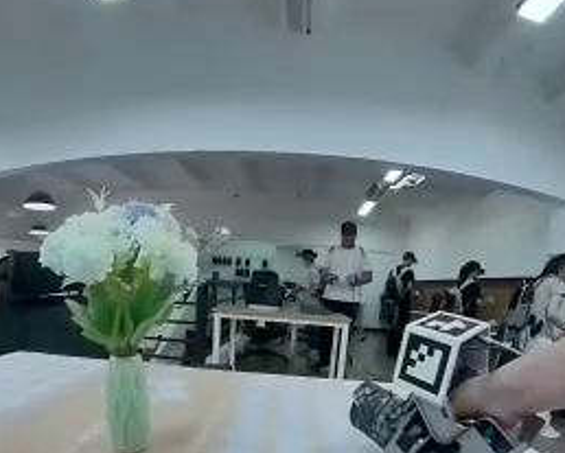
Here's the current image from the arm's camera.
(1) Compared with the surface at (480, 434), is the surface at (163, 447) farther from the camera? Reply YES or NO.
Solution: YES
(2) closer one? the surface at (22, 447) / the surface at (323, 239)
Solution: the surface at (22, 447)
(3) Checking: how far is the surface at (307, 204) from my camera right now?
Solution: 564.7 cm
